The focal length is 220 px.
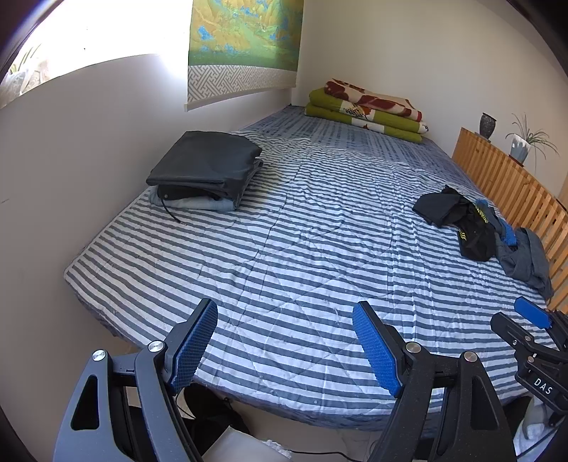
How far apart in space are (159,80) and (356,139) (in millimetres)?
1048

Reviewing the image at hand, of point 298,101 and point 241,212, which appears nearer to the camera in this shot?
point 241,212

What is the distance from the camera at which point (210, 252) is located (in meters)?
0.43

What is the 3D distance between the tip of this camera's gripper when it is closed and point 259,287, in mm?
254

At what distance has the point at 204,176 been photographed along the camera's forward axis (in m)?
0.52

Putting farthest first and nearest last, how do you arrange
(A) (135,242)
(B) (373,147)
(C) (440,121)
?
(C) (440,121) → (B) (373,147) → (A) (135,242)

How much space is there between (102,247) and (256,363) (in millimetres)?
462

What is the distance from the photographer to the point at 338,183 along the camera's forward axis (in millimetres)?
673

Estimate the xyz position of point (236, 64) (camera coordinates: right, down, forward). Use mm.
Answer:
(-228, -853, 776)

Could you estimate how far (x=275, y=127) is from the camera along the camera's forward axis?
117.9 cm

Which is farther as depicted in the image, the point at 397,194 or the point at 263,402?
the point at 397,194

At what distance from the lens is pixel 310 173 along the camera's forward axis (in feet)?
2.33

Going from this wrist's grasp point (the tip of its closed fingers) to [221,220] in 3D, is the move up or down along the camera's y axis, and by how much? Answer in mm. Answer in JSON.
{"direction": "up", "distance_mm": 89}

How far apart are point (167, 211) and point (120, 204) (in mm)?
229

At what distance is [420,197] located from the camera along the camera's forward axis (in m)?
0.62

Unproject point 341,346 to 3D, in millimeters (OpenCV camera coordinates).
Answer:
(87, 156, 304)

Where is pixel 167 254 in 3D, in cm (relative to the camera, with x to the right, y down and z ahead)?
(-24.2, 2.2, 41.3)

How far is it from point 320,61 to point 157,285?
2234 millimetres

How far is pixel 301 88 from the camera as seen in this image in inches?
70.19

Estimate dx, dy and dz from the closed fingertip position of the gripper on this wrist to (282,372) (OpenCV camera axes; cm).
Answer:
(-0.3, 14.7, 14.3)

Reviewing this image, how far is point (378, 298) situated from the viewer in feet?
1.20

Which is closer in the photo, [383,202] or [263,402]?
[263,402]

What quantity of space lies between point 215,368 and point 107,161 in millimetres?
624

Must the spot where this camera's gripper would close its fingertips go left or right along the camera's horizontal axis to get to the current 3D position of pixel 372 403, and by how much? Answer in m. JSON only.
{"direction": "right", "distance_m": 0.127}

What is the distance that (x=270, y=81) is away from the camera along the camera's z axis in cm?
118.4

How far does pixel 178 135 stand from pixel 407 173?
957 millimetres

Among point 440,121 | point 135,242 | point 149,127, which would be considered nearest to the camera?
point 135,242
